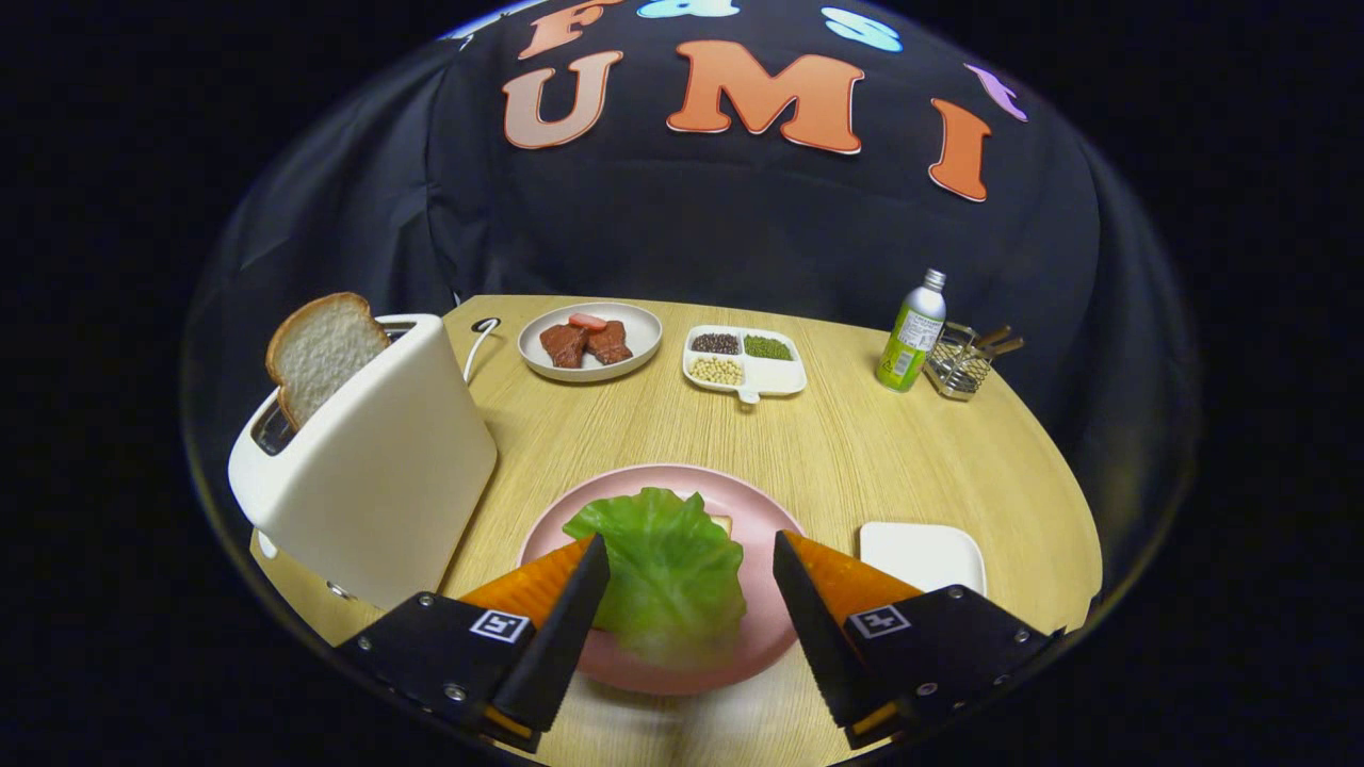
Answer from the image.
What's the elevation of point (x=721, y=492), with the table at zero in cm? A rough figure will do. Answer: Its height is 2 centimetres.
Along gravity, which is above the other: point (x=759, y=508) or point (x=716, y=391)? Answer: Point (x=759, y=508) is higher.
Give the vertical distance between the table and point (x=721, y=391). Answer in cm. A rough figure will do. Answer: It's 0 centimetres up.
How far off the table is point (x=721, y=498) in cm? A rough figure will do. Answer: It's 2 centimetres up.
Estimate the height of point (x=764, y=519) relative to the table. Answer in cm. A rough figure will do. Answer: It's 2 centimetres up.
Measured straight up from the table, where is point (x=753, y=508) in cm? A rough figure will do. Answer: It's 2 centimetres up.
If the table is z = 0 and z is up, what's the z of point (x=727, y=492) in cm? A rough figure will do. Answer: Its height is 2 centimetres.
